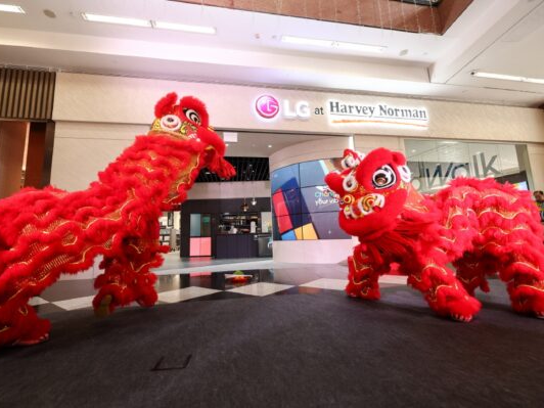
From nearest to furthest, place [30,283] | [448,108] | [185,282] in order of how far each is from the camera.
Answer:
[30,283]
[185,282]
[448,108]

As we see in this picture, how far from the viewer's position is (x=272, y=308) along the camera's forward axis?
1.37m

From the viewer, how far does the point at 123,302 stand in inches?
50.0

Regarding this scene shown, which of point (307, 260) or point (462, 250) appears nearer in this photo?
point (462, 250)

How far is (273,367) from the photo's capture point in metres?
0.70

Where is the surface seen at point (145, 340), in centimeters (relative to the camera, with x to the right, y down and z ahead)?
(-52, 55, 93)

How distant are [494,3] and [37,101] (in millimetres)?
6012

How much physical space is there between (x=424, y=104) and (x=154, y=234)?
17.0ft

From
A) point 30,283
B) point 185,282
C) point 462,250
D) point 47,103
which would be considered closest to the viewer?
point 30,283

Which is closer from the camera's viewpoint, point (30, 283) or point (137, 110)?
point (30, 283)

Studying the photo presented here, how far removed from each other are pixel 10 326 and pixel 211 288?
4.43ft

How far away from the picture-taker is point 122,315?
4.19ft

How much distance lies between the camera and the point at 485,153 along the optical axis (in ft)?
16.6

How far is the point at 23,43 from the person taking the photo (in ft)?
9.19

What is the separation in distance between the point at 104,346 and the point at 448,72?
5286 millimetres

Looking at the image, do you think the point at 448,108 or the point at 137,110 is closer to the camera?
the point at 137,110

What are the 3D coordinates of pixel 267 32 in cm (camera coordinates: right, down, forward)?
(-7, -234, 319)

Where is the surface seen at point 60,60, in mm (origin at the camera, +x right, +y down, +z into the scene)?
(-2883, -1947, 3053)

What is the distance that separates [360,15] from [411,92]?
1878 mm

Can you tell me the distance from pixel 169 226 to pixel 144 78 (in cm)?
1055

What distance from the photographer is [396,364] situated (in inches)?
28.2

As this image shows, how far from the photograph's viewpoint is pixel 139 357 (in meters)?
0.78

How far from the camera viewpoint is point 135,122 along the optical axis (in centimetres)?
334
